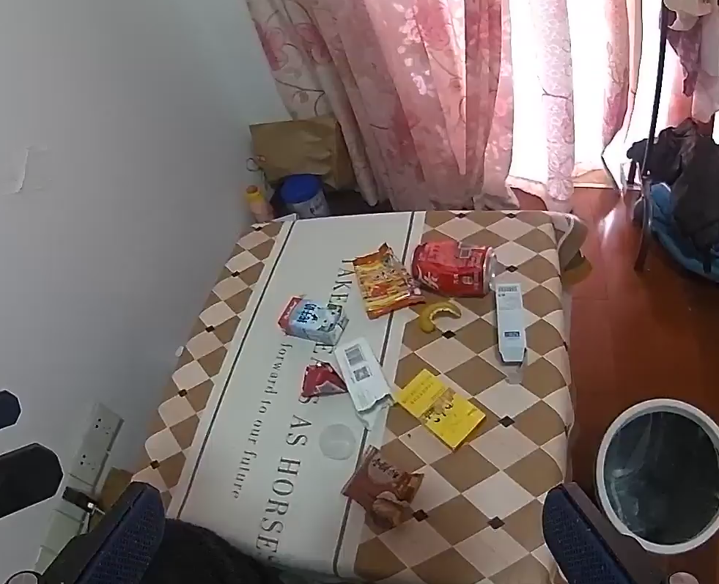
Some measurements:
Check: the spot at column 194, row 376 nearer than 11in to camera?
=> No
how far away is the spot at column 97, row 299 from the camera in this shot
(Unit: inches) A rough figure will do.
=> 36
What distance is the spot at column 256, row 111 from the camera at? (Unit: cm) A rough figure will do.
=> 143
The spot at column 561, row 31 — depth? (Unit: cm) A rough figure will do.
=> 92
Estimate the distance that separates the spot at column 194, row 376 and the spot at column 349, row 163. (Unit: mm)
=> 996
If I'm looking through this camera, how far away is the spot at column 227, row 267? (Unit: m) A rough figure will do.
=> 0.82
